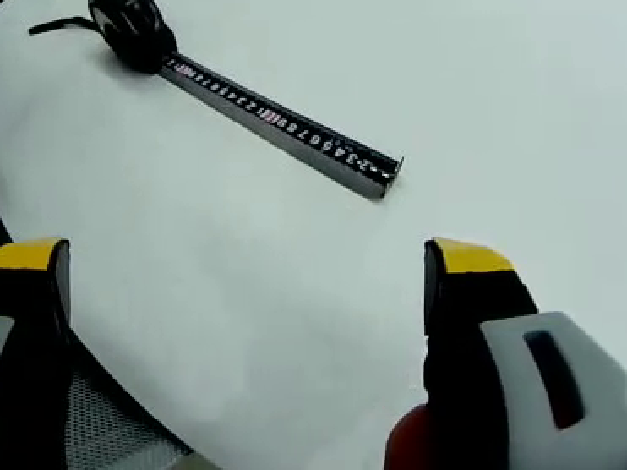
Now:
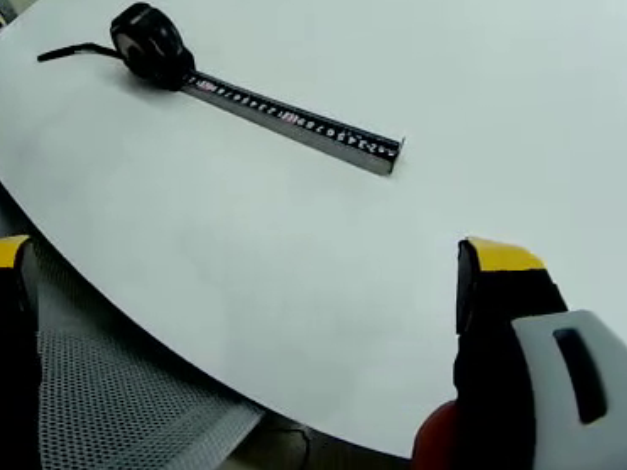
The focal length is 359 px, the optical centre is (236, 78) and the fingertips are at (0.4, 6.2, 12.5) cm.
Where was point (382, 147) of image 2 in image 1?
[375, 166]
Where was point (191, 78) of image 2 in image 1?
[170, 61]
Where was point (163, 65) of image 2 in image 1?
[137, 44]
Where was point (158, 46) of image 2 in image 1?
[131, 23]
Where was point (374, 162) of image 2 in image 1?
[364, 183]
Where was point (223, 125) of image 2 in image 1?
[201, 119]
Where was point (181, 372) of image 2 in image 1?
[114, 396]
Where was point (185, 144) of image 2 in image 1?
[160, 137]
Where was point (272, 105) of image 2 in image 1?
[252, 99]
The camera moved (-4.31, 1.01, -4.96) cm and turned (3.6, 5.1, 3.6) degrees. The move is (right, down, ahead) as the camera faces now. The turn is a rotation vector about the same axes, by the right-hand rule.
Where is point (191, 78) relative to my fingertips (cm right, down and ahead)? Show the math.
Same point in image 1: (170, 61)
Lens distortion: small
Corrected for the turn = (170, 61) rotated by (-3.6, -5.1, -3.6) degrees = (136, 89)
Disparity in x = 136 − 191 = -55 px
Pixels from centre = 136 − 236 = -100 px
Depth = (focal length × move right − pixels from centre × move ahead) ÷ disparity = (359 × (-4.31) − (-100) × (-4.96)) ÷ (-55) = (-1547.29 − 496) ÷ (-55) = -2043.29 ÷ (-55) = 37.2 cm
Right of the camera = (x − centre x) × depth ÷ focal length = (191 − 236) × 37.2 ÷ 359 = -4.7 cm
Down from the camera = (y − centre y) × depth ÷ focal length = (78 − 78) × 37.2 ÷ 359 = 0.0 cm
From the fingertips = (right, down, depth) − fingertips = (-4.7, 0.0, 37.2) − (0.4, 6.2, 12.5) = (-5.1, -6.2, 24.7) cm
Would the fingertips close on that exact spot? no
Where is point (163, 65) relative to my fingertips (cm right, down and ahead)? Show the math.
Same point in image 1: (137, 44)
Lens distortion: small
Corrected for the turn = (137, 44) rotated by (-3.6, -5.1, -3.6) degrees = (101, 73)
Disparity in x = 101 − 163 = -62 px
Pixels from centre = 101 − 236 = -135 px
Depth = (focal length × move right − pixels from centre × move ahead) ÷ disparity = (359 × (-4.31) − (-135) × (-4.96)) ÷ (-62) = (-1547.29 − 669.6) ÷ (-62) = -2216.89 ÷ (-62) = 35.8 cm
Right of the camera = (x − centre x) × depth ÷ focal length = (163 − 236) × 35.8 ÷ 359 = -7.3 cm
Down from the camera = (y − centre y) × depth ÷ focal length = (65 − 78) × 35.8 ÷ 359 = -1.3 cm
From the fingertips = (right, down, depth) − fingertips = (-7.3, -1.3, 35.8) − (0.4, 6.2, 12.5) = (-7.7, -7.5, 23.3) cm
Would the fingertips close on that exact spot? no
